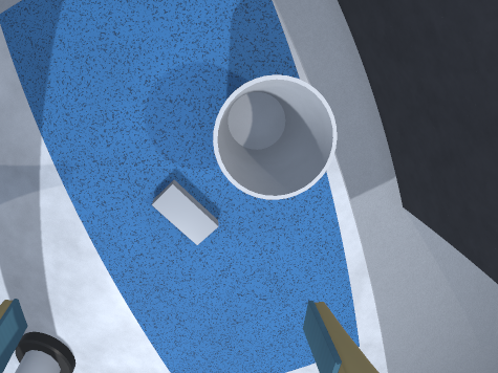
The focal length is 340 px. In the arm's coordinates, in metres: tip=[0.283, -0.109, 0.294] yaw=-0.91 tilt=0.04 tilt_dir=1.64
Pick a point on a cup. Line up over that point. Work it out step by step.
Cup: pixel (275, 137)
Going straight down, the gripper lands at: (188, 160)
Offset right in the picture ≈ 0.083 m
Offset up in the picture ≈ 0.023 m
Picture right, in the arm's axes = (cos(yaw), sin(yaw)) = (cos(-0.91), sin(-0.91)) = (0.614, -0.790)
Picture up, in the arm's axes = (-sin(yaw), cos(yaw)) = (0.790, 0.614)
Move = offset right * picture right + offset up * picture up = 0.083 * (0.614, -0.790) + 0.023 * (0.790, 0.614) = (0.069, -0.051) m
Target = tip + move = (0.283, -0.109) + (0.069, -0.051) = (0.352, -0.160) m
Length of the move = sqrt(0.069^2 + (-0.051)^2) = 0.086 m
Lined up already (within 0.02 m)? 0.086 >= 0.02, so no
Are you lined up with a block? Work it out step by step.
Block: pixel (186, 213)
Going straight down, the gripper lands at: (188, 160)
Offset right in the picture ≈ -0.002 m
Offset up in the picture ≈ -0.049 m
Picture right, in the arm's axes = (cos(yaw), sin(yaw)) = (cos(-0.91), sin(-0.91)) = (0.614, -0.790)
Picture up, in the arm's axes = (-sin(yaw), cos(yaw)) = (0.790, 0.614)
Move = offset right * picture right + offset up * picture up = -0.002 * (0.614, -0.790) + (-0.049) * (0.790, 0.614) = (-0.040, -0.029) m
Target = tip + move = (0.283, -0.109) + (-0.040, -0.029) = (0.243, -0.138) m
Length of the move = sqrt((-0.040)^2 + (-0.029)^2) = 0.049 m
Lined up (within 0.02 m)? 0.049 >= 0.02, so no
